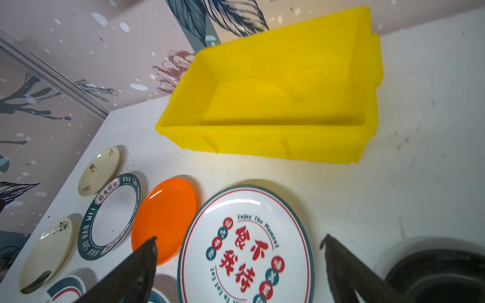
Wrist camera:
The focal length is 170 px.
The separation between the fingertips and the white green-rimmed round plate near 246,260 measures 19cm.
From the end effector fingertips to the orange plate near 165,213 it is 30cm.
